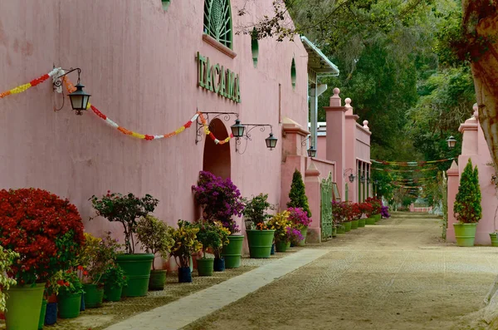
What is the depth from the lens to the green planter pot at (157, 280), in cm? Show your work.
Opposite edges: (157, 269), (157, 290)
True span parallel to the image plane ≈ 32.2 cm
Span in the image = 290 − 269 = 21 px
Focal length ≈ 810 px
Distance from the camera = focal length × true span ÷ span in the image = 810 × 32.2 ÷ 21 = 1242.0 cm
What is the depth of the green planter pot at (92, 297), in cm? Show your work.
Opposite edges: (93, 283), (93, 308)
True span parallel to the image plane ≈ 30.7 cm
Span in the image = 308 − 283 = 25 px
Distance from the camera = focal length × true span ÷ span in the image = 810 × 30.7 ÷ 25 = 994.7 cm
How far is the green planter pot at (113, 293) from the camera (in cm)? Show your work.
Opposite edges: (103, 294), (121, 294)
True span parallel to the image plane ≈ 24.0 cm
Span in the image = 121 − 103 = 18 px
Distance from the camera = focal length × true span ÷ span in the image = 810 × 24.0 ÷ 18 = 1080.0 cm
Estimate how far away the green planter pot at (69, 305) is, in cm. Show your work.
Opposite edges: (69, 293), (69, 318)
True span parallel to the image plane ≈ 29.0 cm
Span in the image = 318 − 293 = 25 px
Distance from the camera = focal length × true span ÷ span in the image = 810 × 29.0 ÷ 25 = 939.6 cm
